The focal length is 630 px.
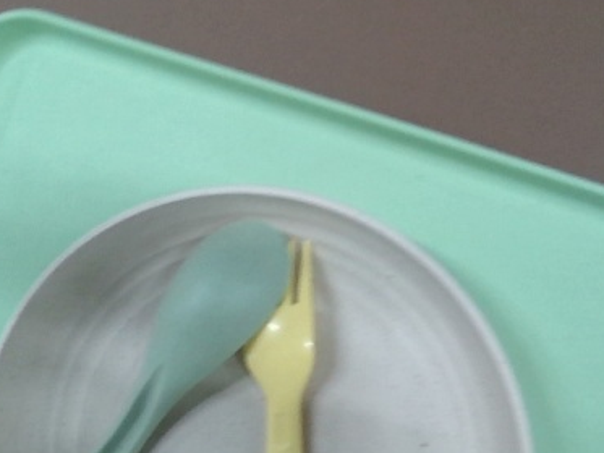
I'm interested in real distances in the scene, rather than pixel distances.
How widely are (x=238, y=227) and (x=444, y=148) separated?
3.14 inches

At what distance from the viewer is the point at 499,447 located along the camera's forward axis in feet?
0.70

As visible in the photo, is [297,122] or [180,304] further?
[297,122]

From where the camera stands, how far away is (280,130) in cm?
24.7

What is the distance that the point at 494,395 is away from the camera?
0.707ft

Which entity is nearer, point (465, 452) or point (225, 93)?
point (465, 452)

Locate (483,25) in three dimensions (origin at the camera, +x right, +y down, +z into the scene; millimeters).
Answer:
(69, -76, 240)

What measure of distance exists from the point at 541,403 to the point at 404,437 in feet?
0.17

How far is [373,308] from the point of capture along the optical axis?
0.755 ft

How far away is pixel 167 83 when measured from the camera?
25.8 cm

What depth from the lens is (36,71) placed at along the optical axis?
271mm

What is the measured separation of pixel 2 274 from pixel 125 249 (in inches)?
2.66

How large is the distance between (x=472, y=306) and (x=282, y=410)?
7.7 centimetres

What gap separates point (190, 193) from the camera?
0.22m

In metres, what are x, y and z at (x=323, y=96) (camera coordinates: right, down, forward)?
(0.009, -0.050, 0.250)

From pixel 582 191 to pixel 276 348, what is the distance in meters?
0.12

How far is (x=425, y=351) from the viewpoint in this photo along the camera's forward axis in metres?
0.22

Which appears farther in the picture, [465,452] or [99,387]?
[99,387]

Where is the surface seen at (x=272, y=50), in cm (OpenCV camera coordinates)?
(-1.1, -6.9, 25.6)

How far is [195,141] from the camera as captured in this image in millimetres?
253

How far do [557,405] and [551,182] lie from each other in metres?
0.08
